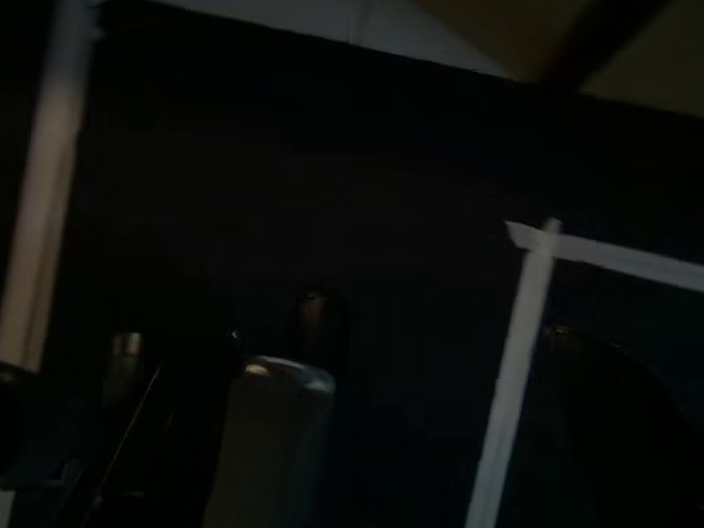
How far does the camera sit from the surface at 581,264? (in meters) I'd estimate 0.680 m.
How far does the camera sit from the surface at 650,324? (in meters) I'd estimate 0.676 m.
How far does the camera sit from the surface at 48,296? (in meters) I'd estimate 0.689 m.
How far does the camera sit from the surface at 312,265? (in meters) I'd estimate 0.683 m.
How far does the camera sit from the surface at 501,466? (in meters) I'd estimate 0.673 m.
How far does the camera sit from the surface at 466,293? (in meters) I'd estimate 0.679 m.
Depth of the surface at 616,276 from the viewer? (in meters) Approximately 0.679 m.
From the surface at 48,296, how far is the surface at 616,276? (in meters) About 0.757 m.
